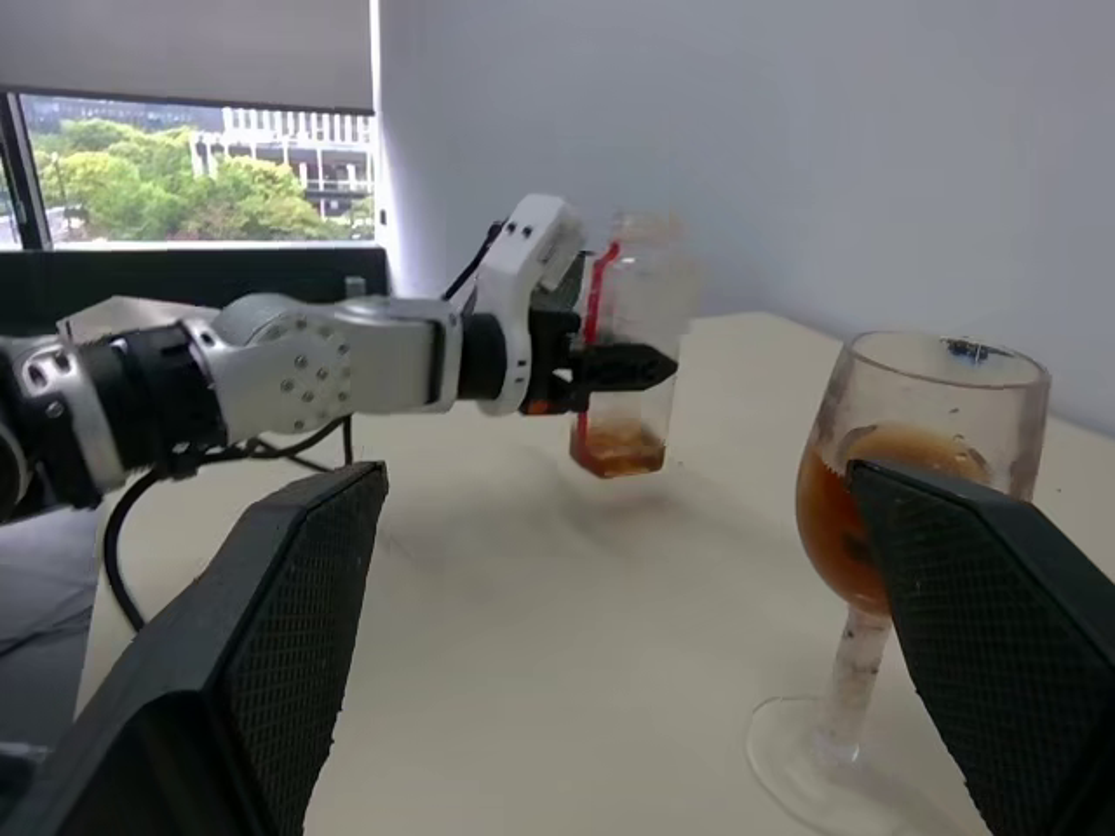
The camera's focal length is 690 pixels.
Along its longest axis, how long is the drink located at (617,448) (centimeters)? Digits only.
5.9
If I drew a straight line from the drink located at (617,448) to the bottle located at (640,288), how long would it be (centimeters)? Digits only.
9.8
